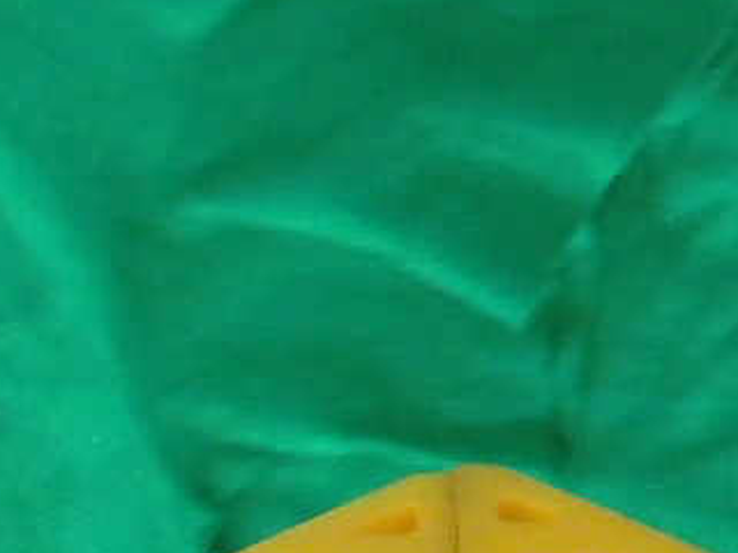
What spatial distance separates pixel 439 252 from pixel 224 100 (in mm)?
57

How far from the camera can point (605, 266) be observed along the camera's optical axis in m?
0.16

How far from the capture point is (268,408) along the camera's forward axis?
202 mm

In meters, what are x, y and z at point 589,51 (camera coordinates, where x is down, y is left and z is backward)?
(-0.039, -0.038, -0.150)

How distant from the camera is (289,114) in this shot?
183 mm

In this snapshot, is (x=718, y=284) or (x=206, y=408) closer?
(x=718, y=284)

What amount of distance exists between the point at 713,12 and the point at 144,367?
14.9cm

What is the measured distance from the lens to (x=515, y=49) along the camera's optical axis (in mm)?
156

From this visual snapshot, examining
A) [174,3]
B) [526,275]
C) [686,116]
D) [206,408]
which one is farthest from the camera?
[206,408]

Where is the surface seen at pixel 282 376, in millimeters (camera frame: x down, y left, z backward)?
(21, 18, -199)

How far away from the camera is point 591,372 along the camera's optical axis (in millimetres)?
164

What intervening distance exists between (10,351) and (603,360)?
15.5cm

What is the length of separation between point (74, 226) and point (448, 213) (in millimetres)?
98

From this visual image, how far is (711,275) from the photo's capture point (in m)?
0.15

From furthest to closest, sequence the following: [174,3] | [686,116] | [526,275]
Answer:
[174,3], [526,275], [686,116]

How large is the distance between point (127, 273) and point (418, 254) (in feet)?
0.25

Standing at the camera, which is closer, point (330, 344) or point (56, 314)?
point (330, 344)

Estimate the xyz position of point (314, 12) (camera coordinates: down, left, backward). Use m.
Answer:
(-0.052, 0.011, -0.175)

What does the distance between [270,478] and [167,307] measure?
4.5 cm

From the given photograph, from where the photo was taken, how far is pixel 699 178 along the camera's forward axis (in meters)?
0.15

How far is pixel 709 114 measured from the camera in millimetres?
143

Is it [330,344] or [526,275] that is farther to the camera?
[330,344]

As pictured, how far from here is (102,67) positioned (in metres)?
0.20
